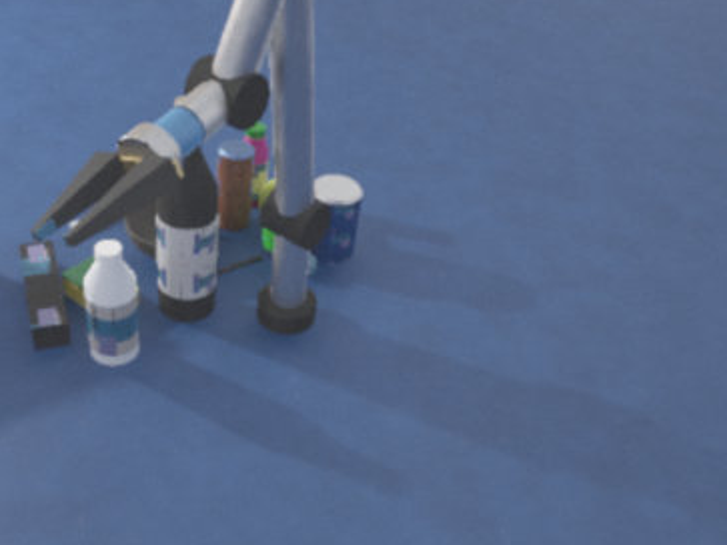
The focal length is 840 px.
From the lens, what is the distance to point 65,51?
1.670 m

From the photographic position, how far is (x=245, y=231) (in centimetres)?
126.1

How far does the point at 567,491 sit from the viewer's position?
96.1 centimetres

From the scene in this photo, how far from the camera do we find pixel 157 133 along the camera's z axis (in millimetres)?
747

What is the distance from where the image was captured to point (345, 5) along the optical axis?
2.037 metres

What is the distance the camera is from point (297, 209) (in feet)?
3.228
